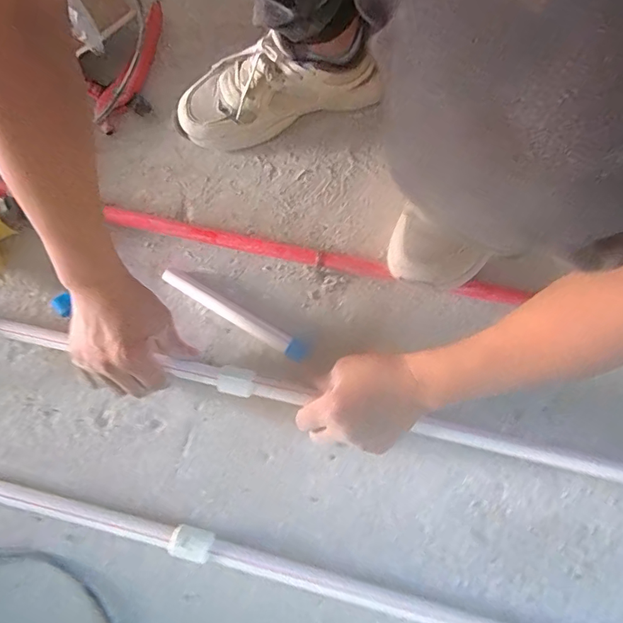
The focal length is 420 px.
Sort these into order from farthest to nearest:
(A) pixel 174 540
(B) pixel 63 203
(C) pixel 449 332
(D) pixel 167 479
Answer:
1. (C) pixel 449 332
2. (D) pixel 167 479
3. (A) pixel 174 540
4. (B) pixel 63 203

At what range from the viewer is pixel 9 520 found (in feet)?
1.47

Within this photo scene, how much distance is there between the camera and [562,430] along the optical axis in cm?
46.5

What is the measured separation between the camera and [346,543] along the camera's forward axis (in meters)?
0.45

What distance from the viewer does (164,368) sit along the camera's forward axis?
1.449 feet

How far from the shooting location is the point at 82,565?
17.35 inches

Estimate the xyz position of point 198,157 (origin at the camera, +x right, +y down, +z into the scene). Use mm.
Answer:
(-153, -209, 571)

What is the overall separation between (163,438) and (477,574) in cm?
36.4

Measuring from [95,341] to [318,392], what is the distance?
22.7 cm

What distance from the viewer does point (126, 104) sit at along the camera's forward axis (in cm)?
57.7

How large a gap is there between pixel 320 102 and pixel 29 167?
35.5cm

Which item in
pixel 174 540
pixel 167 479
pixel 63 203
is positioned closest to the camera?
pixel 63 203

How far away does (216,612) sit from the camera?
428 millimetres

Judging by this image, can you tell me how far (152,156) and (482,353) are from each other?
1.588ft

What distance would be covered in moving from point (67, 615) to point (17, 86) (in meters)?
0.49

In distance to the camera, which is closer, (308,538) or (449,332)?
(308,538)

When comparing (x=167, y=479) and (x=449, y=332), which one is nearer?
(x=167, y=479)

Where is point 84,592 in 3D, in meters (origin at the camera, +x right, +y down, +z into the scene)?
(-0.235, 0.292, 0.436)

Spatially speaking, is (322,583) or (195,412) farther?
(195,412)

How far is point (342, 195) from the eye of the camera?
0.55m

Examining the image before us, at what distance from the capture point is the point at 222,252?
0.54m

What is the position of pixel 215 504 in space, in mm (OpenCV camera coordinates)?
(-103, 209, 455)

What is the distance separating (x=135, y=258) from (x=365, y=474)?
0.38m
